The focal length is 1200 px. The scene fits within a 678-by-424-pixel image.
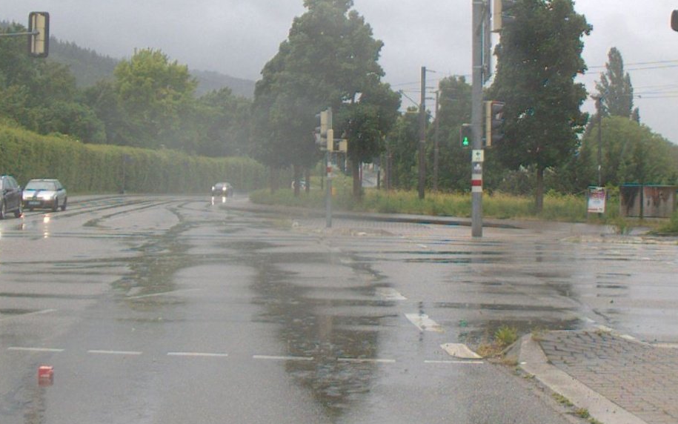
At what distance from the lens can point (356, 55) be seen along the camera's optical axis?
55.2 metres

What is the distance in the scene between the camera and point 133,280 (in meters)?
16.5

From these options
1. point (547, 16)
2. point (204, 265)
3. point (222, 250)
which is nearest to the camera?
point (204, 265)

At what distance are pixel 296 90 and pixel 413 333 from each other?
41.8 m

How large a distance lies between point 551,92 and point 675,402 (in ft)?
125

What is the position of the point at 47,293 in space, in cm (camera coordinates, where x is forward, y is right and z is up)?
(1476, -364, -97)

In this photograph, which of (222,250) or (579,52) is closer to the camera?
(222,250)

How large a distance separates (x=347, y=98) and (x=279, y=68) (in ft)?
30.1

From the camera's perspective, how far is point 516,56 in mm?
46350

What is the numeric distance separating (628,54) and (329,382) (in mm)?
3049

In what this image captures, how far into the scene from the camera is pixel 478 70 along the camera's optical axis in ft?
105

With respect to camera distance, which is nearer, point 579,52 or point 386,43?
point 579,52

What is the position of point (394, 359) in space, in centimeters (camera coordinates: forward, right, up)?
(999, 45, -115)

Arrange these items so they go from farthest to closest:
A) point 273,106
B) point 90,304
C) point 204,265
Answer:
1. point 273,106
2. point 204,265
3. point 90,304

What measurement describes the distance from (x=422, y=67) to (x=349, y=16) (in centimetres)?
1239

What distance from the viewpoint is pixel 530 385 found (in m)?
8.82

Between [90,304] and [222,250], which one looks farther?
[222,250]

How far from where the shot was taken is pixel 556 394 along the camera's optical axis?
8.53m

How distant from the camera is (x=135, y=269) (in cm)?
1868

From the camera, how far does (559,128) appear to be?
46.5 m

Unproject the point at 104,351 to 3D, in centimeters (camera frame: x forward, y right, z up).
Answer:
(1006, -198, -113)

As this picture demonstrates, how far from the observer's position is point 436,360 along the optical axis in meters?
10.0

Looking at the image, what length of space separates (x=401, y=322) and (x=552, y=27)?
112ft
